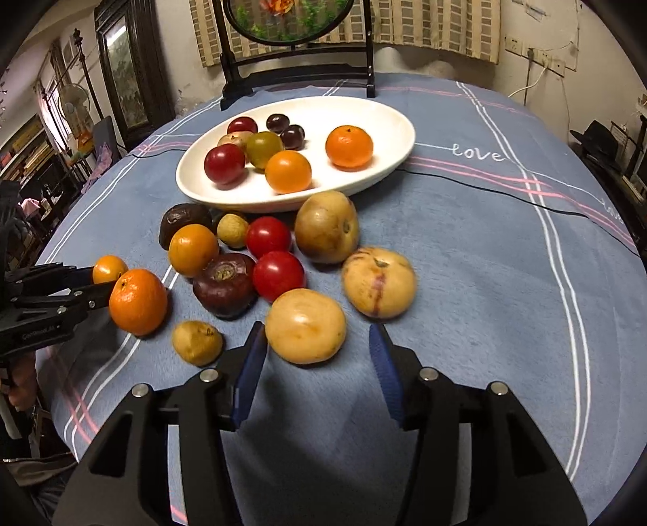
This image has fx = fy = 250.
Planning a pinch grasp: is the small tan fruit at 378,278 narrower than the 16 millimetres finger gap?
Nope.
